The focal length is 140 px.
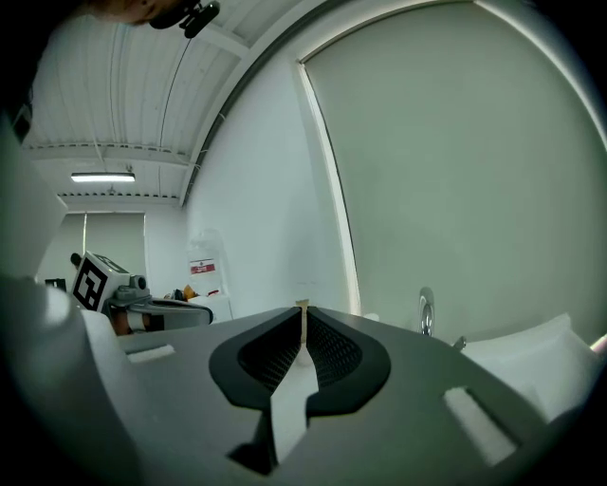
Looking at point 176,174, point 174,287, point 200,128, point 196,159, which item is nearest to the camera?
point 200,128

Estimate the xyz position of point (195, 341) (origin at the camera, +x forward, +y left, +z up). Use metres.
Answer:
(0.047, 0.049, -0.046)

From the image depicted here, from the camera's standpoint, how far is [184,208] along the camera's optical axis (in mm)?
3168

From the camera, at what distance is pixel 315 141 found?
539mm

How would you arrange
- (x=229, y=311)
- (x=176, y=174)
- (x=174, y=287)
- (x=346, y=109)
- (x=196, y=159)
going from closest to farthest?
1. (x=346, y=109)
2. (x=229, y=311)
3. (x=196, y=159)
4. (x=176, y=174)
5. (x=174, y=287)

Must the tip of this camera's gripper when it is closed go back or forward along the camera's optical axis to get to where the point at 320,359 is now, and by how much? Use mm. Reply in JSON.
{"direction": "back", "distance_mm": 28}

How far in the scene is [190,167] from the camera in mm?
1873

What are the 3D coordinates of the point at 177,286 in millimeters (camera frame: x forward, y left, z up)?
(2630, 2985, -1112)

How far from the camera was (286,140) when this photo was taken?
1.833ft

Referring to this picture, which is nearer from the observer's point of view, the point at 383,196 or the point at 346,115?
the point at 383,196

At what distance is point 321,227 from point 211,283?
3.553 ft

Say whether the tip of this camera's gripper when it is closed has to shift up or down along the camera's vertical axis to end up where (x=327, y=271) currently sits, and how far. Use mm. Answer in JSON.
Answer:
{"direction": "down", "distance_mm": 53}

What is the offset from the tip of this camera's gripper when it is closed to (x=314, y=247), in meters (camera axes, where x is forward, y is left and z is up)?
(0.376, -0.041, 0.025)

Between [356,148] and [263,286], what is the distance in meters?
0.778

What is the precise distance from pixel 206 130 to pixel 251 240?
169.9 centimetres

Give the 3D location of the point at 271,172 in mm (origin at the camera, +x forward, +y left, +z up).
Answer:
(628, 153, 315)

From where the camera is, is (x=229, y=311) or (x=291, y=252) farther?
(x=229, y=311)

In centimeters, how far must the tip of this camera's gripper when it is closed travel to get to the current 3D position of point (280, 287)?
53.6

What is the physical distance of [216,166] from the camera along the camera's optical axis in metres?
1.246

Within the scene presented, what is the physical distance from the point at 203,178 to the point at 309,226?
6.618 ft

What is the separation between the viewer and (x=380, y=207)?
0.481 m

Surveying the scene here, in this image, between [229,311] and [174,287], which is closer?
[229,311]

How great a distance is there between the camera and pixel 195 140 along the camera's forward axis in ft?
5.189

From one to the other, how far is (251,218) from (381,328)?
77.4 centimetres

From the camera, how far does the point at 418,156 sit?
37.8 cm

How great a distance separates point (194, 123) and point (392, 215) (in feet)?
7.907

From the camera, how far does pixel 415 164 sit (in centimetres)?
38.9
